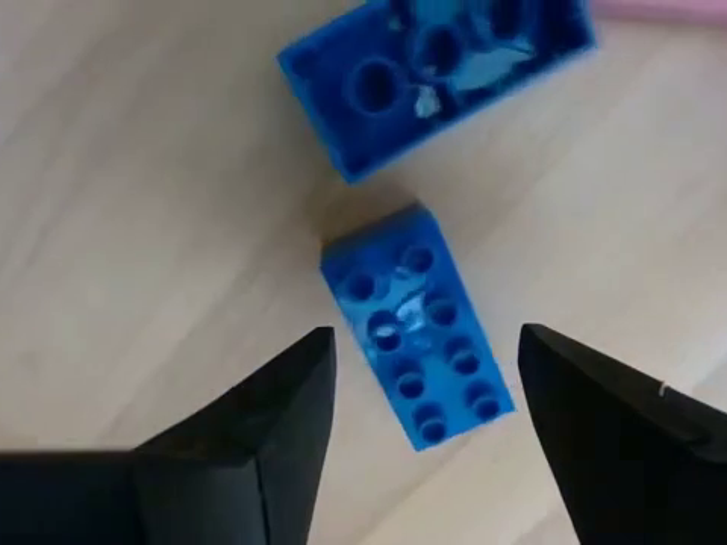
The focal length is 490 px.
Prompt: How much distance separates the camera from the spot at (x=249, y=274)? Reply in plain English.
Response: The spot at (x=249, y=274) appears at a camera distance of 14.3 cm.

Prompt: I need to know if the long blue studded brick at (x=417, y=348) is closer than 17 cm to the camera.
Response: Yes.

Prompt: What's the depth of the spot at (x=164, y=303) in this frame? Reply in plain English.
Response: Relative to the camera, the spot at (x=164, y=303) sits at a depth of 14.4 cm.

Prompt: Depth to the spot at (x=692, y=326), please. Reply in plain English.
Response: In this image, the depth of the spot at (x=692, y=326) is roughly 15.6 cm.

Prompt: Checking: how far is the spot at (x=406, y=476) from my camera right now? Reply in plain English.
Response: The spot at (x=406, y=476) has a depth from the camera of 16.9 cm.

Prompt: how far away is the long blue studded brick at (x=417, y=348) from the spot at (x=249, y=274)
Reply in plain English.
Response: The distance separating the spot at (x=249, y=274) and the long blue studded brick at (x=417, y=348) is roughly 5.3 cm.

